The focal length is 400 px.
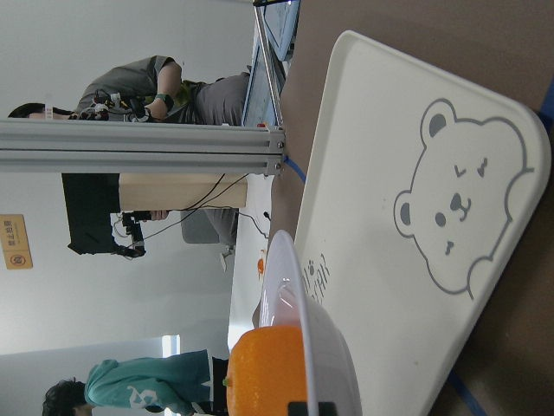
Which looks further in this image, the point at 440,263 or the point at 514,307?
the point at 440,263

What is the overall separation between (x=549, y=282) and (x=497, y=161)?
6.9 centimetres

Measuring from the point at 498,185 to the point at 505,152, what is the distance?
1.9 centimetres

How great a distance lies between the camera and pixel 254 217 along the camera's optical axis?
1222 millimetres

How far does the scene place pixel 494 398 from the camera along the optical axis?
9.12 inches

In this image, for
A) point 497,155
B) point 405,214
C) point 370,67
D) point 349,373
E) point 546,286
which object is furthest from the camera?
point 370,67

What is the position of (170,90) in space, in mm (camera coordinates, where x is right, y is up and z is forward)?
(-419, 458, 1576)

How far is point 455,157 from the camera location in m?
0.255

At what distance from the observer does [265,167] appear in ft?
1.936

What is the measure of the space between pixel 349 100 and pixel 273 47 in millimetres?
565

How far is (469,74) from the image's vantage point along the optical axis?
245 mm

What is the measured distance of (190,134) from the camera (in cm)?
54.1

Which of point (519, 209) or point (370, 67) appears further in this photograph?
point (370, 67)

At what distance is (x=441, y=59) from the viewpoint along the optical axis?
268 millimetres

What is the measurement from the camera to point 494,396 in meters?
0.232

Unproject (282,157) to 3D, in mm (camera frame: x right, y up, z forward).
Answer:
(8, 72, 581)

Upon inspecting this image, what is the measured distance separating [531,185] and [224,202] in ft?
3.768

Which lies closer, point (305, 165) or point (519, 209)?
point (519, 209)

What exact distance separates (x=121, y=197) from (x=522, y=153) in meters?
1.167

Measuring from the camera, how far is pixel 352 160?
387mm

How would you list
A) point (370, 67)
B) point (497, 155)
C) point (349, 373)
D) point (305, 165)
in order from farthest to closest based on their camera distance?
point (305, 165)
point (370, 67)
point (497, 155)
point (349, 373)

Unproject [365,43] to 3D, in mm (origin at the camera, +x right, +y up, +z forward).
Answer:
(79, 145, 355)

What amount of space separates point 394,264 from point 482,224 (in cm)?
10.0
